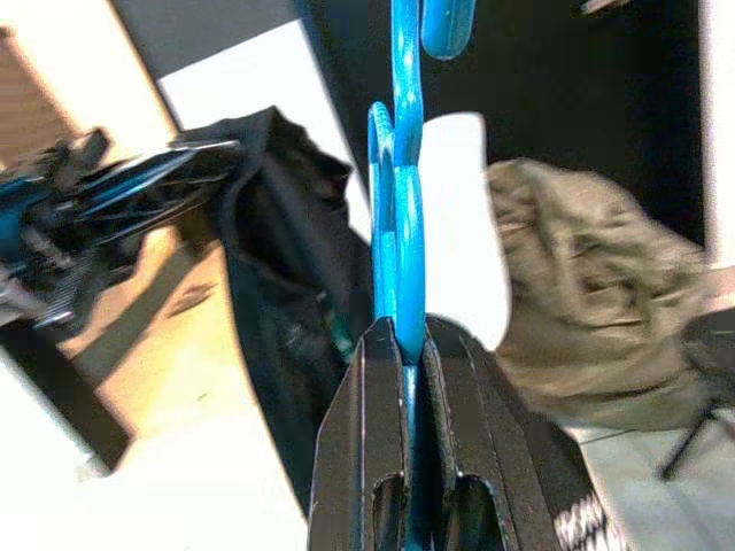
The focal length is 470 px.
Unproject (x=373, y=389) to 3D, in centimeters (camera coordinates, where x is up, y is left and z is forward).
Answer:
(-1.9, -0.1, 7.7)

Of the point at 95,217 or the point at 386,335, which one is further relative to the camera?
the point at 95,217

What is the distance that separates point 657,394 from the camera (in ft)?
3.221

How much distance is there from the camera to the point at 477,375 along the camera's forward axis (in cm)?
7.8

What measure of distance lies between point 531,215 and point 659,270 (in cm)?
28.1

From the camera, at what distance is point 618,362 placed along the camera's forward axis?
966 millimetres

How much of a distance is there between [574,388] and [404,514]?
1.059 m

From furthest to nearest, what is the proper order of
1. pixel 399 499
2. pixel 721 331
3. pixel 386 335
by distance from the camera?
pixel 721 331 > pixel 386 335 > pixel 399 499

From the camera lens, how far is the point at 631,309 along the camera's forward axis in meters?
0.972

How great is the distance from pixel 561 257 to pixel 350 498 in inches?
40.00

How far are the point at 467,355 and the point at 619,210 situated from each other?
1.071 m

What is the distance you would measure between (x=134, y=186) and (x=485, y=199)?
0.726 m

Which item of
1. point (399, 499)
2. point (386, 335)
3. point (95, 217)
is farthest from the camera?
point (95, 217)

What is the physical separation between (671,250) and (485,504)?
3.610 feet

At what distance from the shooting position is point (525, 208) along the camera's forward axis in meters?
1.057

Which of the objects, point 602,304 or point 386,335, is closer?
point 386,335

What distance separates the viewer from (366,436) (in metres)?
0.069

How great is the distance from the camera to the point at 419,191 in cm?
9.0

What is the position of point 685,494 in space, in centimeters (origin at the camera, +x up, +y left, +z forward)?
(-41.7, -59.9, 87.5)

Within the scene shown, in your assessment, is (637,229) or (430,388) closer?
(430,388)

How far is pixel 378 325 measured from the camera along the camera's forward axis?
3.70 inches

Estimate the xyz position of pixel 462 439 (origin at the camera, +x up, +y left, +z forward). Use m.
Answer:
(-0.024, -0.014, 0.068)

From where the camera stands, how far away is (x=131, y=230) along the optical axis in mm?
211
